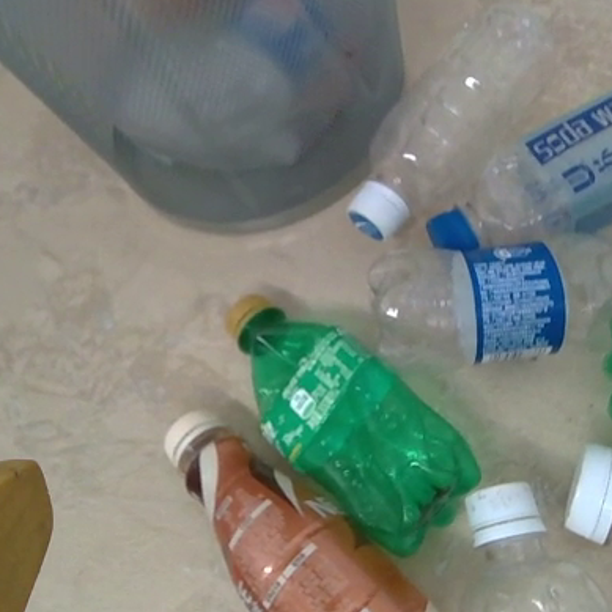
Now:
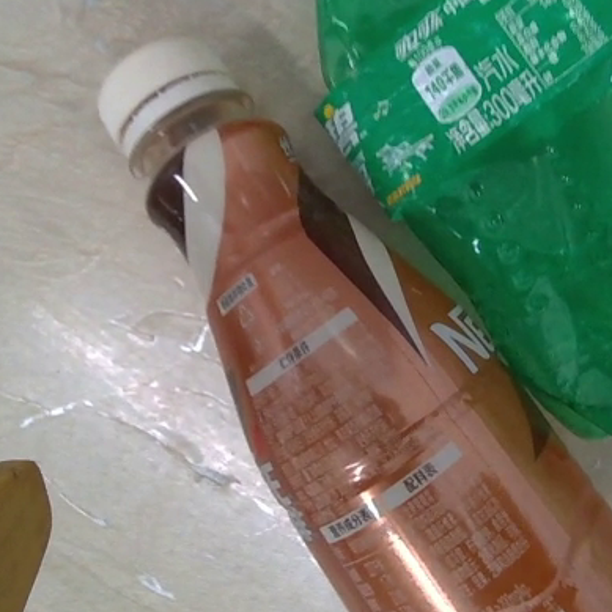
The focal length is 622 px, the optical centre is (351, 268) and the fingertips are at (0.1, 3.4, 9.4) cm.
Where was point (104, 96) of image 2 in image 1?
[166, 441]
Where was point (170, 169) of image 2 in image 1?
[194, 462]
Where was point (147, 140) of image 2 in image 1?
[184, 454]
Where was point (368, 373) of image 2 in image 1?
[275, 522]
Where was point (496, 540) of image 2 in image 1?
[333, 581]
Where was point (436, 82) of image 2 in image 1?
[299, 404]
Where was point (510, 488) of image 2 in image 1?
[341, 560]
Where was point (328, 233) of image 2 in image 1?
[261, 474]
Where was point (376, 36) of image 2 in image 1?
[276, 391]
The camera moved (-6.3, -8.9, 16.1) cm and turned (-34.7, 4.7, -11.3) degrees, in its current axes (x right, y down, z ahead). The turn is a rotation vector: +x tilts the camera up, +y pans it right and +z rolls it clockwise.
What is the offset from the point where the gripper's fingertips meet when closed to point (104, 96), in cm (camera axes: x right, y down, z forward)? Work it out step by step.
Match in image 1: (166, 441)
Lens distortion: small
Without the rotation = (166, 441) rotated by (34.7, -4.7, 11.3) degrees = (106, 4)
Shift in y = 4 - 96 = -92 px
Pixels from centre = 4 - 268 = -264 px
Depth = (focal length * move down - pixels from centre * move ahead) / shift = (622 * (-8.9) - (-264) * 16.1) / (-92) = (-5535.8 - (-4250.4)) / (-92) = -1285.4 / (-92) = 14.0 cm
Right of the camera = (x - centre x) * depth / focal length = (104 - 351) * 14.0 / 622 = -5.6 cm
Down from the camera = (y - centre y) * depth / focal length = (96 - 268) * 14.0 / 622 = -3.9 cm
From the fingertips = (right, down, depth) - fingertips = (-5.6, -3.9, 14.0) - (0.1, 3.4, 9.4) = (-5.7, -7.3, 4.6) cm
Between the fingers? no
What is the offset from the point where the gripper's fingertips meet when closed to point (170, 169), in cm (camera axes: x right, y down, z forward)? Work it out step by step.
Match in image 1: (194, 462)
Lens distortion: small
Without the rotation = (194, 462) rotated by (34.7, -4.7, 11.3) degrees = (137, 33)
Shift in y = 33 - 169 = -136 px
Pixels from centre = 33 - 268 = -235 px
Depth = (focal length * move down - pixels from centre * move ahead) / shift = (622 * (-8.9) - (-235) * 16.1) / (-136) = (-5535.8 - (-3783.5)) / (-136) = -1752.3 / (-136) = 12.9 cm
Right of the camera = (x - centre x) * depth / focal length = (170 - 351) * 12.9 / 622 = -3.8 cm
Down from the camera = (y - centre y) * depth / focal length = (169 - 268) * 12.9 / 622 = -2.1 cm
From the fingertips = (right, down, depth) - fingertips = (-3.8, -2.1, 12.9) - (0.1, 3.4, 9.4) = (-3.9, -5.5, 3.5) cm
Between the fingers? no
